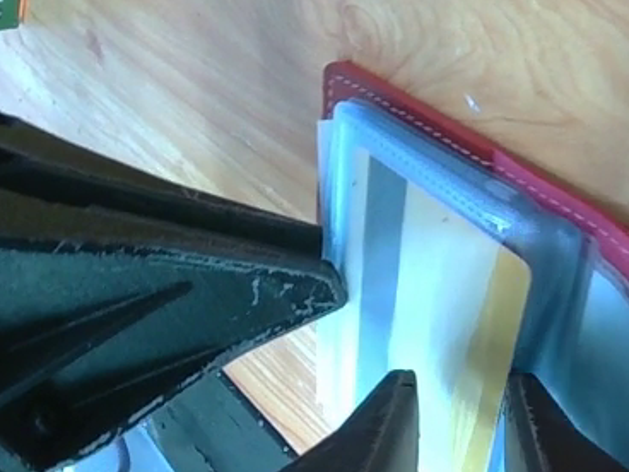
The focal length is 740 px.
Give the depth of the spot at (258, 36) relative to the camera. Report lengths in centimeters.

21.3

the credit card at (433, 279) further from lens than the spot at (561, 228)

yes

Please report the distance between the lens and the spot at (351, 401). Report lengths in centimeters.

21.0

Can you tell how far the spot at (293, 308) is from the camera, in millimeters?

176

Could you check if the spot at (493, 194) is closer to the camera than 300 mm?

yes

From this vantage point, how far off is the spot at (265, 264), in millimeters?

168

